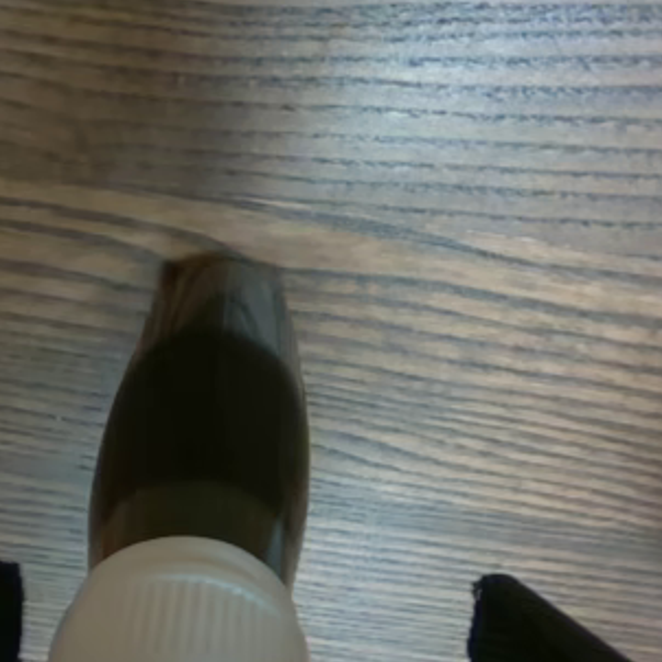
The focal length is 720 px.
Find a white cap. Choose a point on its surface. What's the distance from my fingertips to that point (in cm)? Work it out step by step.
Where the fingertips would meet: pixel (237, 600), depth: about 9.5 cm
White cap: pixel (180, 652), depth: about 6.6 cm
Ahead = object depth - fingertip depth = 6.6 - 9.5 = -2.9 cm
Right of the fingertips: about -0.5 cm
Down from the fingertips: about -0.5 cm
Distance = sqrt(ahead^2 + right^2 + down^2) = sqrt((-2.9)^2 + (-0.5)^2 + (-0.5)^2) = 3.0 cm
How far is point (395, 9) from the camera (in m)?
0.144
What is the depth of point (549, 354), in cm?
17.0
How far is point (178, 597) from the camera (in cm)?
7.0
